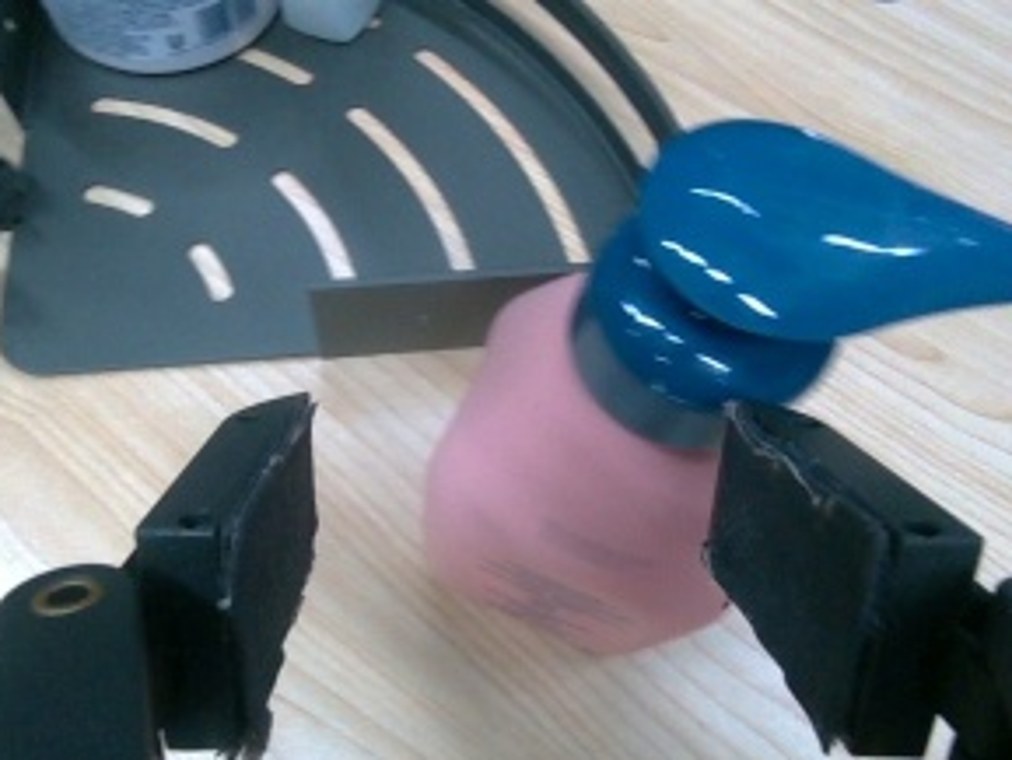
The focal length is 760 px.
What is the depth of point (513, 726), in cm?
20.5
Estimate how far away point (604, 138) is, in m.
0.280
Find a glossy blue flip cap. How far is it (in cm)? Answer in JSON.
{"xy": [814, 250], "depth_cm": 9.5}
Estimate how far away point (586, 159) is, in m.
0.280
